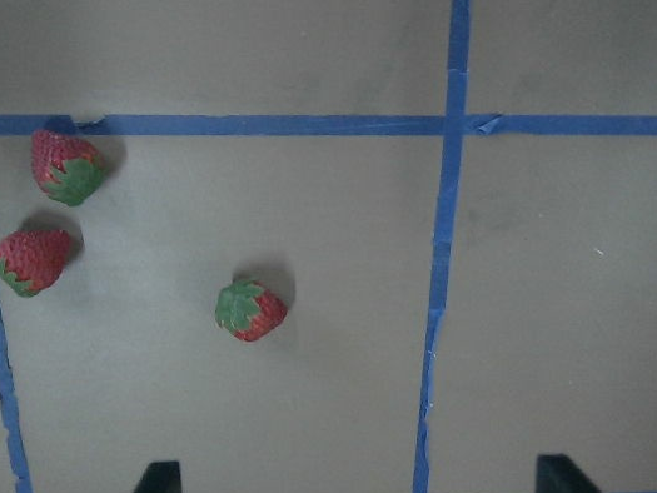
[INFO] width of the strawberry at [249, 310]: 0.031 m.
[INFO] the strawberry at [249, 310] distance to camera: 0.286 m.
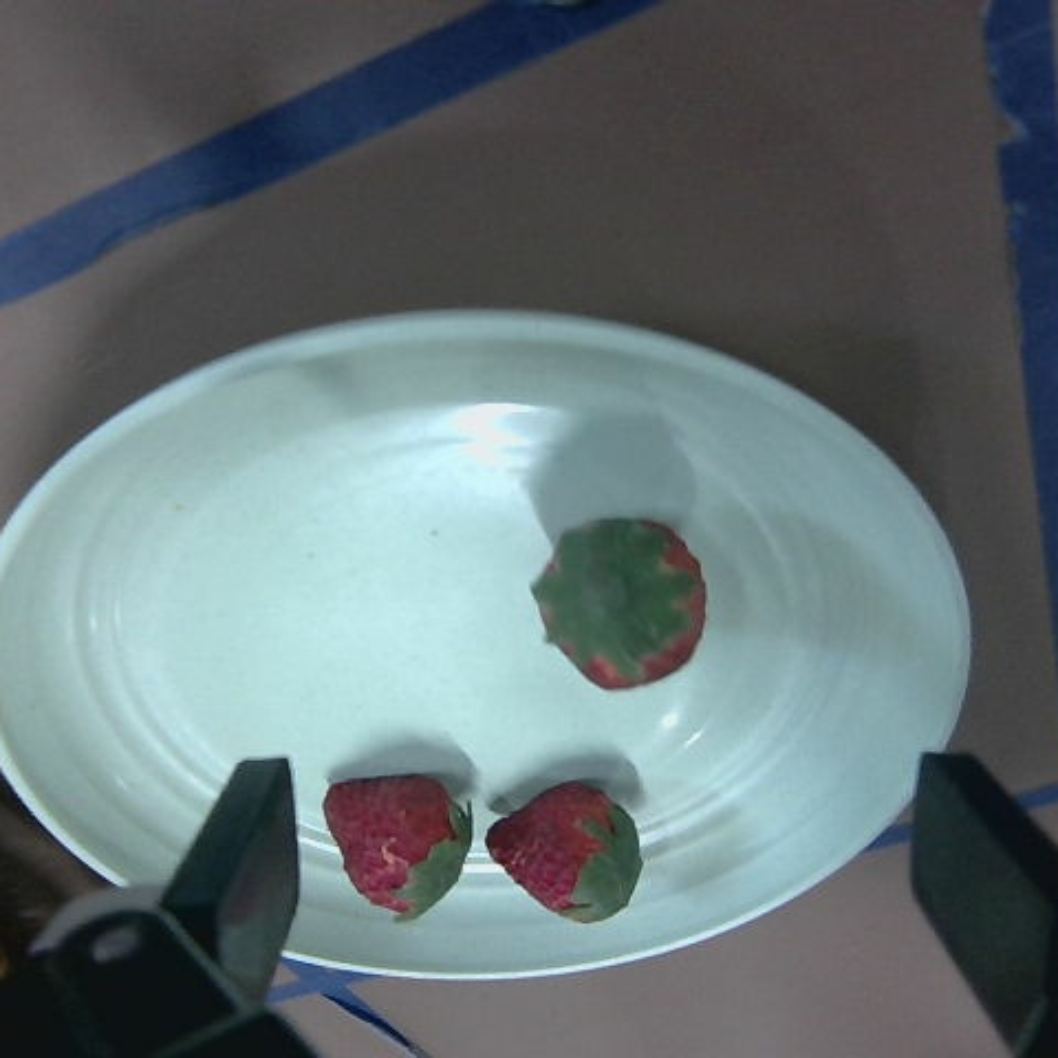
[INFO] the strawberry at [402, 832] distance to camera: 0.235 m.
